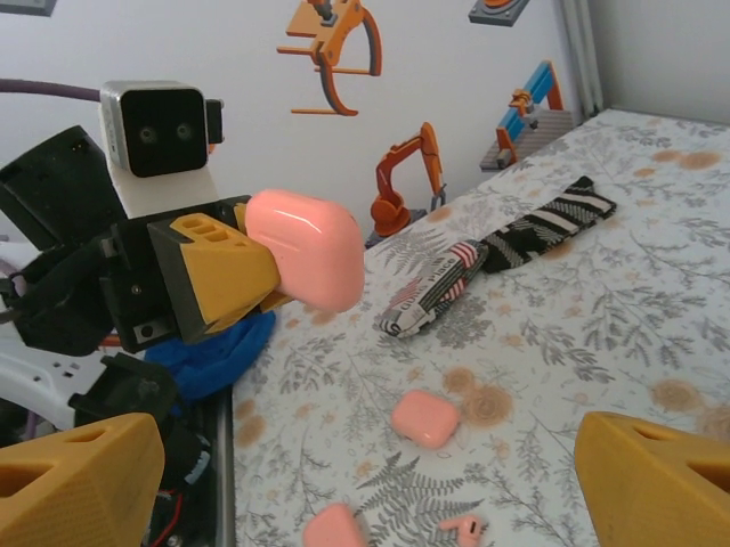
which way does the pink charging case @ (313,236) need to move to get to the fern-print cloth @ (614,324)? left or right? -> right
If the pink charging case @ (313,236) is the reference, is the earbud @ (468,524) closer to the camera or farther away? -> farther
To reach the earbud @ (468,524), does the fern-print cloth @ (614,324) need to go left or right, judging by the image? -> left
